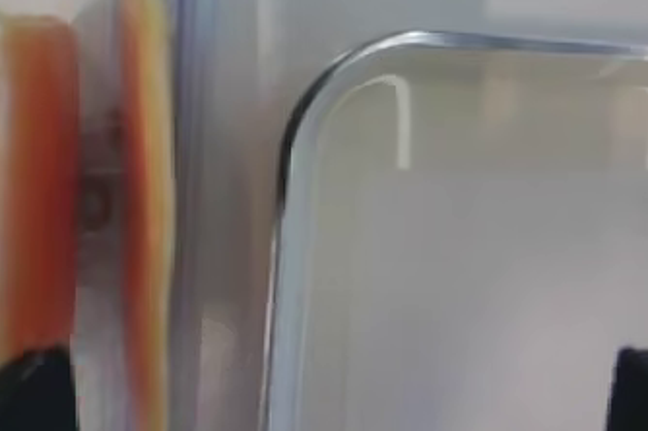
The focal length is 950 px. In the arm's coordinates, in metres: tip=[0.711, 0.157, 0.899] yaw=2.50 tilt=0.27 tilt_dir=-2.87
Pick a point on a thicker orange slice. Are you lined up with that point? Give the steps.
Thicker orange slice: at (20, 200)
Going straight down, the gripper lands at: (261, 210)
Gap right in the image ~ -0.041 m
Gap up in the image ~ 0.020 m
Image right, in the arm's axes = (cos(yaw), sin(yaw)) = (cos(2.50), sin(2.50)) = (-0.801, 0.598)
Image up, in the arm's axes = (-sin(yaw), cos(yaw)) = (-0.598, -0.801)
Move = gap right * image right + gap up * image up = -0.041 * (-0.801, 0.598) + 0.020 * (-0.598, -0.801) = (0.021, -0.041) m
Goal = tip + move = (0.711, 0.157) + (0.021, -0.041) = (0.732, 0.116) m
Length of the move = sqrt(0.021**2 + (-0.041)**2) = 0.046 m
Lined up (within 0.02 m)? 0.046 >= 0.02, so no
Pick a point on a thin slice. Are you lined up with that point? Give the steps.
Thin slice: at (150, 307)
Going straight down, the gripper lands at: (261, 210)
Gap right in the image ~ -0.024 m
Gap up in the image ~ 0.004 m
Image right, in the arm's axes = (cos(yaw), sin(yaw)) = (cos(2.50), sin(2.50)) = (-0.801, 0.598)
Image up, in the arm's axes = (-sin(yaw), cos(yaw)) = (-0.598, -0.801)
Move = gap right * image right + gap up * image up = -0.024 * (-0.801, 0.598) + 0.004 * (-0.598, -0.801) = (0.017, -0.018) m
Goal = tip + move = (0.711, 0.157) + (0.017, -0.018) = (0.728, 0.139) m
Length of the move = sqrt(0.017**2 + (-0.018)**2) = 0.025 m
Lined up (within 0.02 m)? 0.025 >= 0.02, so no
